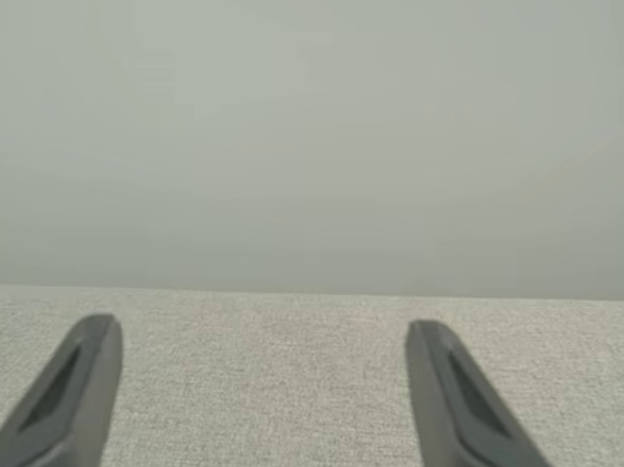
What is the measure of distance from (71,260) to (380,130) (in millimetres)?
348

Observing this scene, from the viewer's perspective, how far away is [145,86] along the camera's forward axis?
0.631 metres

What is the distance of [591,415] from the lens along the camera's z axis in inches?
13.84

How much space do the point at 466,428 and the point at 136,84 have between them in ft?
1.955

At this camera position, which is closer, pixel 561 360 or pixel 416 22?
pixel 561 360

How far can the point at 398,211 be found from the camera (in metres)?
0.653

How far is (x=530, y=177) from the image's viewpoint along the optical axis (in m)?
0.624

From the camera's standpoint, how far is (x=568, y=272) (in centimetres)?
65.8

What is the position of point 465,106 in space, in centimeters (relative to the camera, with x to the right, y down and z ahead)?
(12.5, -10.3, 60.6)

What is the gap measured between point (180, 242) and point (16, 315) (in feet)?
0.895

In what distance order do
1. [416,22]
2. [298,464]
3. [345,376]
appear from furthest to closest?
1. [416,22]
2. [345,376]
3. [298,464]

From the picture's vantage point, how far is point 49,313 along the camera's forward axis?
440 millimetres

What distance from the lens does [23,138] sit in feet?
2.197

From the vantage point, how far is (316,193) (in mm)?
656

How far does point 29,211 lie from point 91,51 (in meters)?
0.188

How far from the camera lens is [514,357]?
15.70 inches

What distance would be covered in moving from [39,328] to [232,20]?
31.2 cm

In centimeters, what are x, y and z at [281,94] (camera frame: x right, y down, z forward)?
(-2.7, -11.9, 62.0)

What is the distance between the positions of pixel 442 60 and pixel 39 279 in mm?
466

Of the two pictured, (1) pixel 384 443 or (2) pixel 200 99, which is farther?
(2) pixel 200 99

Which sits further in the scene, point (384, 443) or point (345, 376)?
point (345, 376)

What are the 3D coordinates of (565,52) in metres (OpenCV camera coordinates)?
(0.195, -0.139, 0.578)

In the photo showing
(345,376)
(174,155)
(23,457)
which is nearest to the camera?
(23,457)
